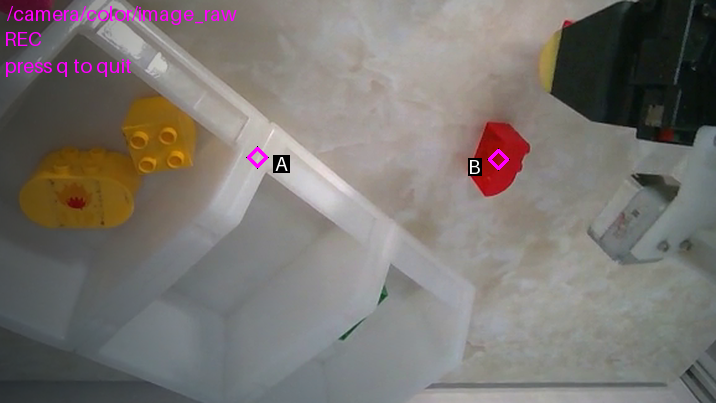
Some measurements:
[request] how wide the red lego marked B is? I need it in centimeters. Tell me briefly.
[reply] It measures about 3.8 centimeters.
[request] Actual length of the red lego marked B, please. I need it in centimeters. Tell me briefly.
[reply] 5.5 centimeters end to end.
